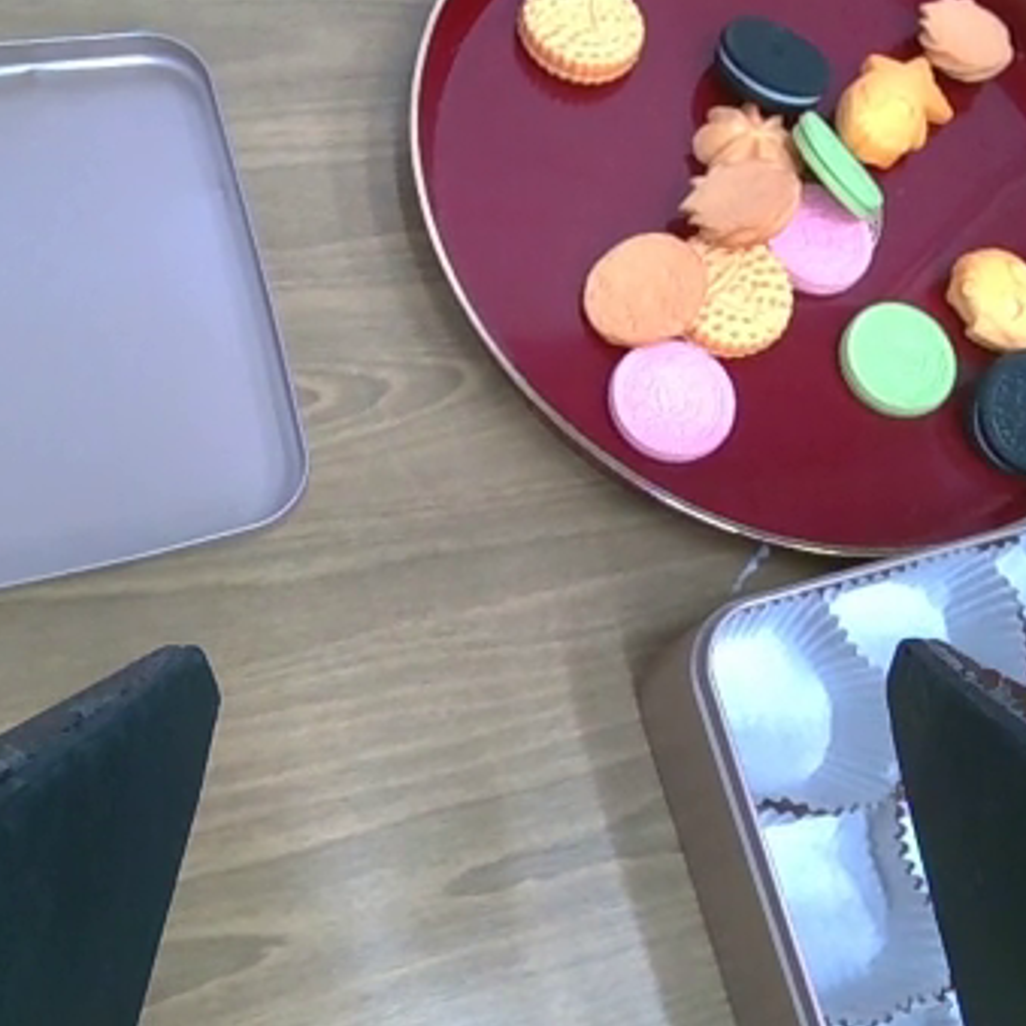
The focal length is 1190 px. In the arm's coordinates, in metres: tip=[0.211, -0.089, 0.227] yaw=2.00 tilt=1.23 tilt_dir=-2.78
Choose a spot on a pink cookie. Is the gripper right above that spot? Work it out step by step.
Pink cookie: at (676, 404)
Spot straight below the gripper: (408, 832)
Offset right in the image ≈ 0.084 m
Offset up in the image ≈ 0.143 m
Image right, in the arm's axes = (cos(yaw), sin(yaw)) = (cos(2.00), sin(2.00)) = (-0.416, 0.909)
Image up, in the arm's axes = (-sin(yaw), cos(yaw)) = (-0.909, -0.416)
Move = offset right × image right + offset up × image up = 0.084 × (-0.416, 0.909) + 0.143 × (-0.909, -0.416) = (-0.165, 0.017) m
Target = tip + move = (0.211, -0.089) + (-0.165, 0.017) = (0.046, -0.072) m
Length of the move = √((-0.165)² + 0.017²) = 0.166 m
Lined up (within 0.02 m)? 0.166 ≥ 0.02, so no
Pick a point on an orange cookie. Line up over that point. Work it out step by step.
Orange cookie: at (582, 25)
Spot straight below the gripper: (408, 832)
Offset right in the image ≈ 0.052 m
Offset up in the image ≈ 0.293 m
Image right, in the arm's axes = (cos(yaw), sin(yaw)) = (cos(2.00), sin(2.00)) = (-0.416, 0.909)
Image up, in the arm's axes = (-sin(yaw), cos(yaw)) = (-0.909, -0.416)
Move = offset right × image right + offset up × image up = 0.052 × (-0.416, 0.909) + 0.293 × (-0.909, -0.416) = (-0.288, -0.075) m
Target = tip + move = (0.211, -0.089) + (-0.288, -0.075) = (-0.077, -0.164) m
Length of the move = √((-0.288)² + (-0.075)²) = 0.298 m
Lined up already (within 0.02 m)? 0.298 ≥ 0.02, so no
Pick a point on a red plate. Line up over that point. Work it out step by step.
Red plate: at (540, 174)
Spot straight below the gripper: (408, 832)
Offset right in the image ≈ 0.037 m
Offset up in the image ≈ 0.233 m
Image right, in the arm's axes = (cos(yaw), sin(yaw)) = (cos(2.00), sin(2.00)) = (-0.416, 0.909)
Image up, in the arm's axes = (-sin(yaw), cos(yaw)) = (-0.909, -0.416)
Move = offset right × image right + offset up × image up = 0.037 × (-0.416, 0.909) + 0.233 × (-0.909, -0.416) = (-0.227, -0.063) m
Target = tip + move = (0.211, -0.089) + (-0.227, -0.063) = (-0.016, -0.152) m
Length of the move = √((-0.227)² + (-0.063)²) = 0.236 m
Lined up already (within 0.02 m)? 0.236 ≥ 0.02, so no
